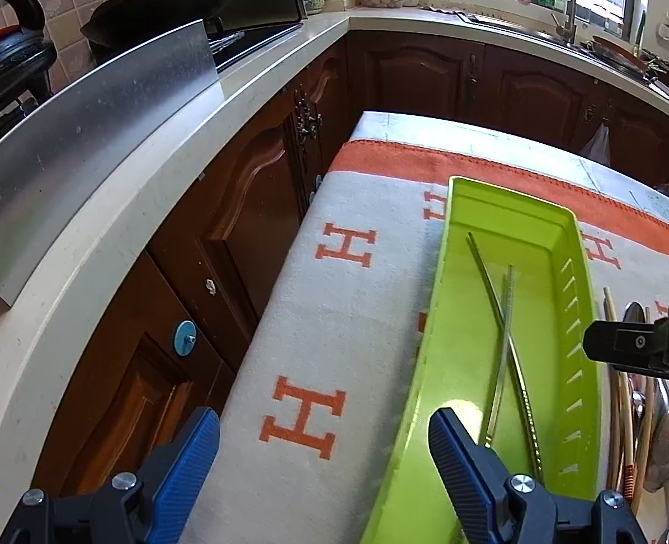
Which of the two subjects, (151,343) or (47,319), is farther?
(151,343)

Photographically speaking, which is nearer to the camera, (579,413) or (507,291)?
(579,413)

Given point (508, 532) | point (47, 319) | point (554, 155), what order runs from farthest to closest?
1. point (554, 155)
2. point (47, 319)
3. point (508, 532)

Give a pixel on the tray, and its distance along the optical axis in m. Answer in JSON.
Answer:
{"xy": [535, 225], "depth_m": 0.270}

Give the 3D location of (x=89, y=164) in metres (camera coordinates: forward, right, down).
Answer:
(0.212, -0.189, -0.094)

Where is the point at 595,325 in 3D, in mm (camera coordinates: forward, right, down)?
(129, 126, 20)

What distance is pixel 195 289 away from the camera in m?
0.337

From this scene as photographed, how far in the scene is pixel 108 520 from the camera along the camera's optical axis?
4.8 centimetres

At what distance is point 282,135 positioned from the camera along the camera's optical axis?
50.4 centimetres

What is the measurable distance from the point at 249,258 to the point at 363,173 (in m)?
0.194

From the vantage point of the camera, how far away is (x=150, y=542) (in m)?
0.049

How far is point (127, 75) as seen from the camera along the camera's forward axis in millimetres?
227

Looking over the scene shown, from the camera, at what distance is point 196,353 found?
0.342 metres

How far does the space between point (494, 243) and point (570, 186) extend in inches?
7.45

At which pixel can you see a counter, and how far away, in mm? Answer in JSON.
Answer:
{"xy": [126, 236], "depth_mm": 205}

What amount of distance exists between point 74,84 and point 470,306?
34.5 centimetres

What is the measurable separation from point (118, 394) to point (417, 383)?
23.8cm

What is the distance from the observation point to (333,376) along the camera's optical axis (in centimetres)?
21.6

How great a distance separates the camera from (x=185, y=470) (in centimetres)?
7.6
